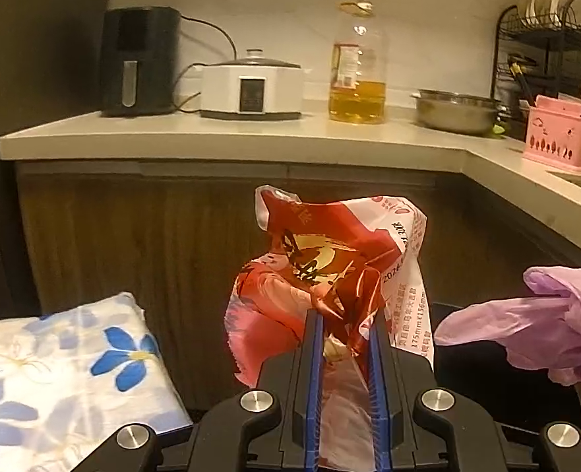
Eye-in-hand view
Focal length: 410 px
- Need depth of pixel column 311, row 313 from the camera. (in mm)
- About 114 millimetres.
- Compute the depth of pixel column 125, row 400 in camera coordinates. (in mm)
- About 325 millimetres.
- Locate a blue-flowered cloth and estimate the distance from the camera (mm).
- column 19, row 387, 312 millimetres
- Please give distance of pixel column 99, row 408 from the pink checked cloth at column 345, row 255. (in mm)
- I can't find the pink checked cloth in this picture.
